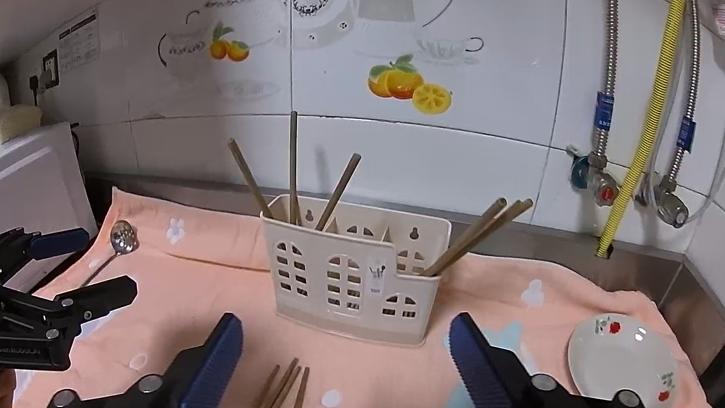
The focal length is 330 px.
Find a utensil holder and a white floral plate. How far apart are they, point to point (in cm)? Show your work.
Utensil holder: at (349, 279), depth ≈ 33.7 cm
White floral plate: at (613, 354), depth ≈ 30.7 cm
Gap in the image plane ≈ 37.3 cm
Depth gap = 33.7 - 30.7 = 3.0 cm
Total distance = sqrt(gap in the image plane^2 + depth gap^2) = sqrt(37.3^2 + 3.0^2) = 37.4 cm
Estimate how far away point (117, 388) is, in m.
0.282
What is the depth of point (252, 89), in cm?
40.3
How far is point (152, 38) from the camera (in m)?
0.391
